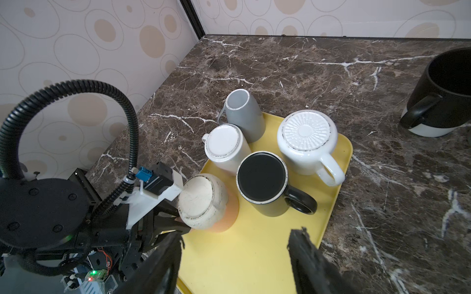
In this photo, would you say the grey mug at [241, 107] is down or up from the yellow tray at [238, 260]?
A: down
B: up
Answer:
B
Lateral alignment with the handle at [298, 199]: which direction should the gripper move?
A: right
B: left
Answer:
A
Say the gripper slides left. Does it end up farther from the slim black mug at [264, 188]?
A: Yes
B: No
Answer:
A
